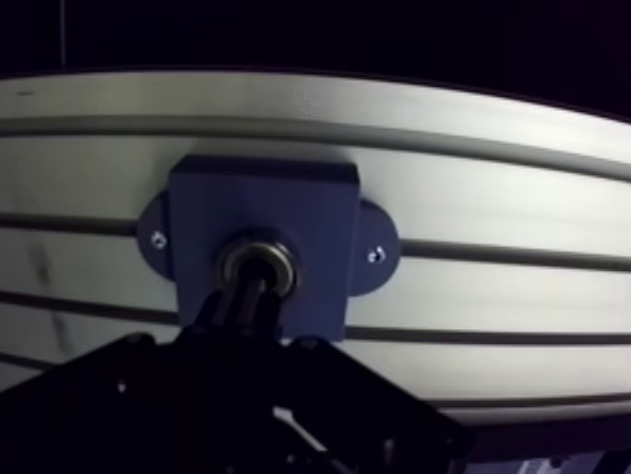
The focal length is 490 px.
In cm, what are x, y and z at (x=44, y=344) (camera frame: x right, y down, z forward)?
(-16.5, 6.4, 25.4)

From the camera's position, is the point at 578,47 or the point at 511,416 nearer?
the point at 578,47

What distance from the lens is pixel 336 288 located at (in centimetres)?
20.0

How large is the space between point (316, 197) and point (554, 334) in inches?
6.42

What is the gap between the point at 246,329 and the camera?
0.134 meters

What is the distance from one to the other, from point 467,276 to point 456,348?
0.044 metres

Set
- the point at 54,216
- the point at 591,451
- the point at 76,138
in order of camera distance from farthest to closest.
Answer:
1. the point at 591,451
2. the point at 54,216
3. the point at 76,138

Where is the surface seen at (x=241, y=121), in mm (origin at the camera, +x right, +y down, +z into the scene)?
(-32, -49, 201)

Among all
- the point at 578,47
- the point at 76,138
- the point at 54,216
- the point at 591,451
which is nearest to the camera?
the point at 578,47

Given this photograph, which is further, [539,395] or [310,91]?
[539,395]

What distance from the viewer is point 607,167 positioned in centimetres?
20.2

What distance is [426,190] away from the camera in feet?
0.681

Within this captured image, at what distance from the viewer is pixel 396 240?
0.208 m

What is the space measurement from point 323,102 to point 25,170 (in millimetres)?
150

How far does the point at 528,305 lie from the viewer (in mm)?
232

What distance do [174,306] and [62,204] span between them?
7.7cm

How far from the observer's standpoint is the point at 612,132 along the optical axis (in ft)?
0.623

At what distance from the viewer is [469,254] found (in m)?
0.224

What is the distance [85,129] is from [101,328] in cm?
11.0

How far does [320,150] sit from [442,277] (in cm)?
8.5

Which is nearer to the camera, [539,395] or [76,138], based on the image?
[76,138]

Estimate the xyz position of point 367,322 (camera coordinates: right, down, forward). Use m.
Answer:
(0.026, 0.042, 0.239)

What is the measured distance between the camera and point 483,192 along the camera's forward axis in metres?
0.206
